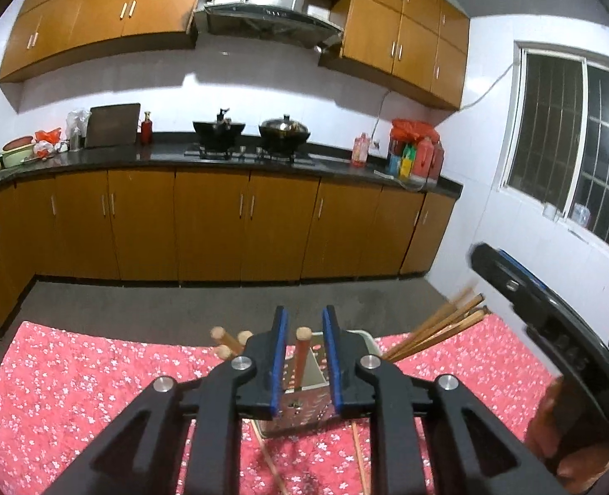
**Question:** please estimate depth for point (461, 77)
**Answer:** 143.5 centimeters.

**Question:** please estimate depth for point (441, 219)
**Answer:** 176.7 centimeters.

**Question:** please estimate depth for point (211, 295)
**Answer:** 141.2 centimeters.

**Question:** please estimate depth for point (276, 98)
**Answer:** 154.5 centimeters.

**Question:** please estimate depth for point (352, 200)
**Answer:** 146.2 centimeters.

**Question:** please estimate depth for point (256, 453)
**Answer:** 23.8 centimeters.

